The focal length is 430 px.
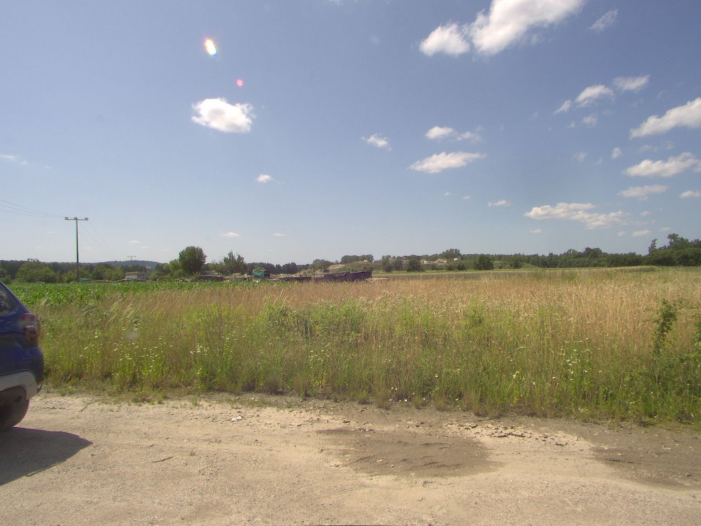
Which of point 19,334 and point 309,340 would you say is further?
point 309,340

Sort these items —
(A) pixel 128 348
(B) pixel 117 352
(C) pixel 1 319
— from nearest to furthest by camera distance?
1. (C) pixel 1 319
2. (B) pixel 117 352
3. (A) pixel 128 348

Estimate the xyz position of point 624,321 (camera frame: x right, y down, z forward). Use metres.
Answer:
(3.82, 0.78, 6.02)

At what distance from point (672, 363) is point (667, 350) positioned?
0.15 metres

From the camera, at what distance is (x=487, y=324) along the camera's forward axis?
598 cm

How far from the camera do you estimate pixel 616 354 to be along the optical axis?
210 inches

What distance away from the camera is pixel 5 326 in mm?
3849

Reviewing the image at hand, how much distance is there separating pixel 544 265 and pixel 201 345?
27554 mm

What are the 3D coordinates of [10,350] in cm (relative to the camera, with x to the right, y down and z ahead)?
(-308, 77, 387)

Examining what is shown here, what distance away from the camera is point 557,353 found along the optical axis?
5824mm

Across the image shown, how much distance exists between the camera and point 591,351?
483 centimetres

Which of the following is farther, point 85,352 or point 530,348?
point 85,352

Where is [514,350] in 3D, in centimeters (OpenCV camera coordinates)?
(243, 125, 637)

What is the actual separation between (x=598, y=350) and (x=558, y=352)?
22.4 inches

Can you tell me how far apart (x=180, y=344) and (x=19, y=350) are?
9.56 feet

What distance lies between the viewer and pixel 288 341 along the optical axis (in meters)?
6.94

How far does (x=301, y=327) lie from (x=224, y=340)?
117 centimetres

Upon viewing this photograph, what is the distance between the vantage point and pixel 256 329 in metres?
7.97

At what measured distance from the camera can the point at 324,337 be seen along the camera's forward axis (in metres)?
6.56

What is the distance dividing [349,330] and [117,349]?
3.50m

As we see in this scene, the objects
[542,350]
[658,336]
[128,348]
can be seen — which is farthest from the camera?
[128,348]

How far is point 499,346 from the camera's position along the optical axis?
5864mm

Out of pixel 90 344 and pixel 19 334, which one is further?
pixel 90 344
